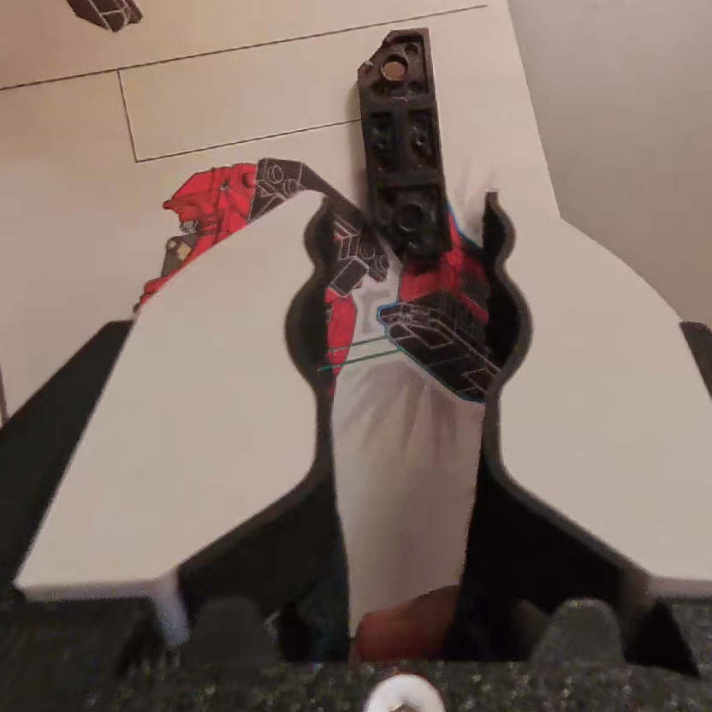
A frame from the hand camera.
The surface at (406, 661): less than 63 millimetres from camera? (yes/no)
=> No
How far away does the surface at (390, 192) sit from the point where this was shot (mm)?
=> ~140 millimetres
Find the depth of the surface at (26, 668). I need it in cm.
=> ~6.4 centimetres
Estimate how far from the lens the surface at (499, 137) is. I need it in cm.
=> ~14.4 centimetres
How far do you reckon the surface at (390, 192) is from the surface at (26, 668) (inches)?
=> ~4.0 inches
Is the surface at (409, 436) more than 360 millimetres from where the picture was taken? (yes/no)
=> No
